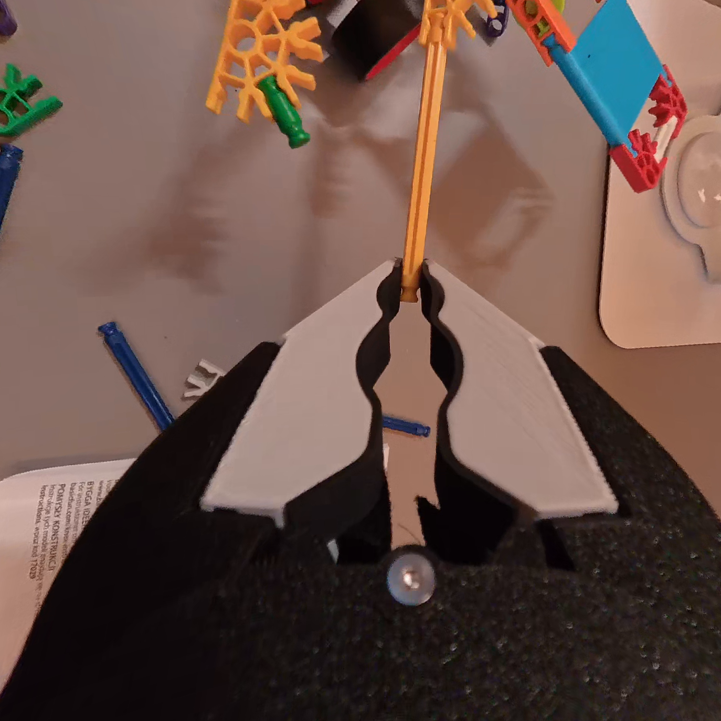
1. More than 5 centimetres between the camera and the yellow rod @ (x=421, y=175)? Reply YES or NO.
YES
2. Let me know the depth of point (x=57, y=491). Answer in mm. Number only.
179
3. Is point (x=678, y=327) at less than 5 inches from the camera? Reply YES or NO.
NO
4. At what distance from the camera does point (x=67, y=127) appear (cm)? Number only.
16.0
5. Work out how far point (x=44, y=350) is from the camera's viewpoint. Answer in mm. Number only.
176
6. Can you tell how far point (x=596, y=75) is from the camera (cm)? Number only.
12.9
